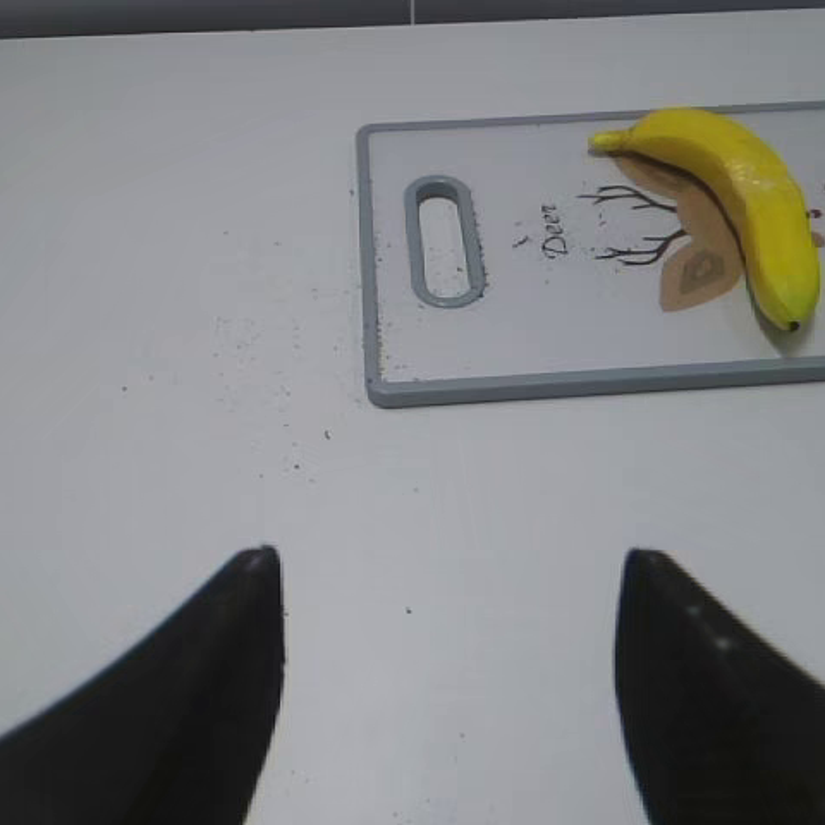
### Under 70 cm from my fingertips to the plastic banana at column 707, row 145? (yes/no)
yes

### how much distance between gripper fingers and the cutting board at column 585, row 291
35.2 cm

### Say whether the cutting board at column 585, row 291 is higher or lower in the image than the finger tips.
higher

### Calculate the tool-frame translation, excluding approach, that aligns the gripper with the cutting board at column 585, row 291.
right 7.6 cm / down 3.7 cm

